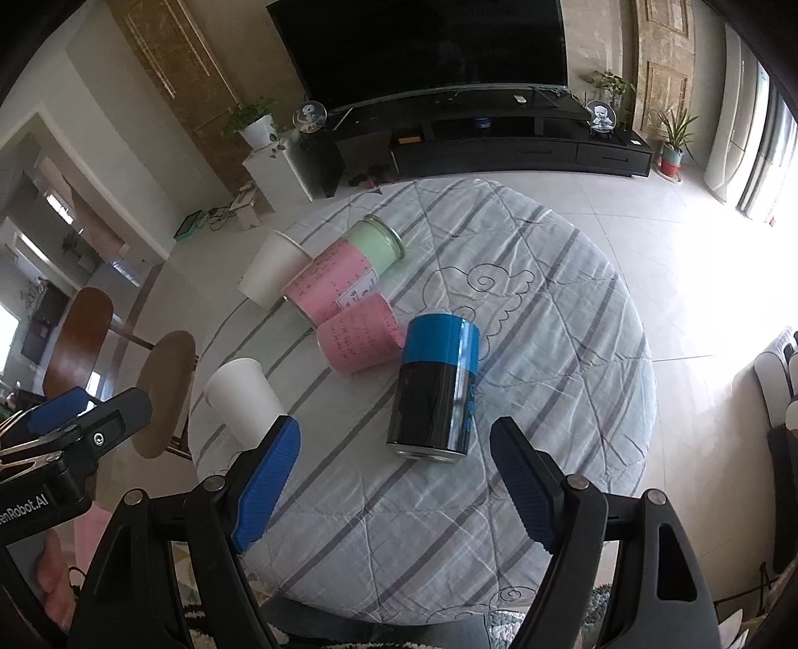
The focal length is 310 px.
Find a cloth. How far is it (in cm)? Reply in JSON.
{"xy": [549, 350], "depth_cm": 26.4}
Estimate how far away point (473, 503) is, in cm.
22.3
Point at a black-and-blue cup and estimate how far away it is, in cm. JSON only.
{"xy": [437, 390], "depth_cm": 22.1}
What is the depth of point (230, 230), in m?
1.908
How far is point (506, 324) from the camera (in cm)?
28.8
